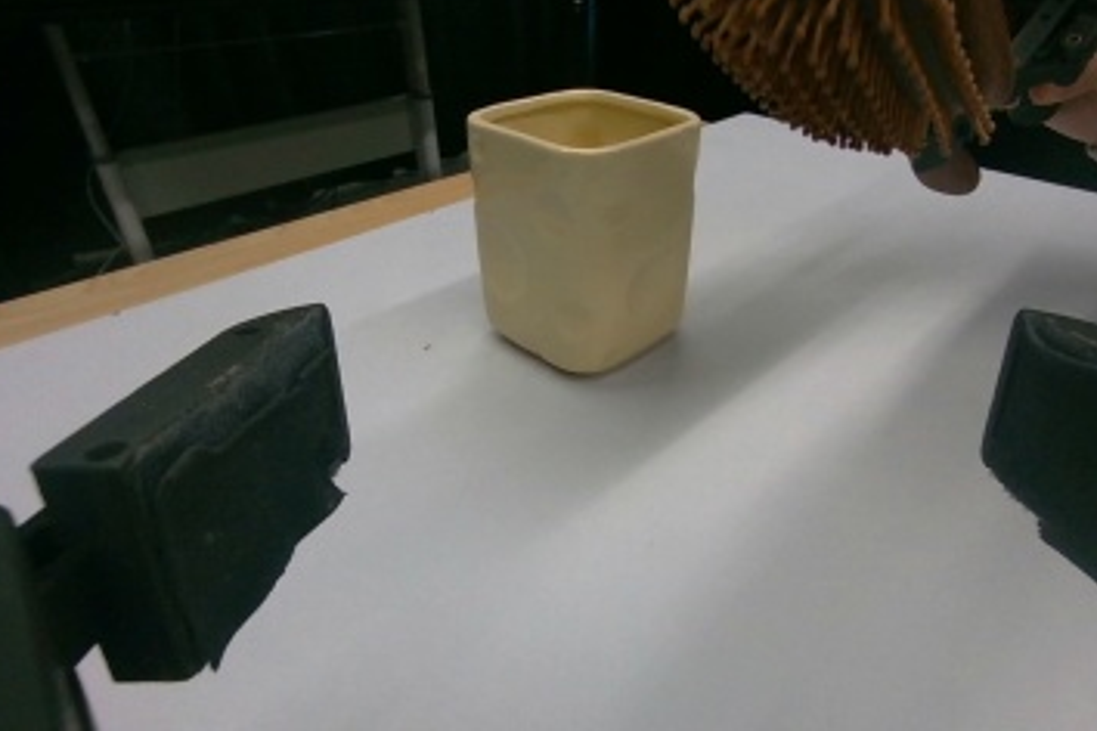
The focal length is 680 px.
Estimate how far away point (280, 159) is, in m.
1.621
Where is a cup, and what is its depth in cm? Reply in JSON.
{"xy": [581, 153], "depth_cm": 25.2}
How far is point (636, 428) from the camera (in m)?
0.292
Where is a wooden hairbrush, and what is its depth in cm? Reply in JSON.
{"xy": [884, 66], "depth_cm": 19.6}
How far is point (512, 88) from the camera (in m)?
2.426
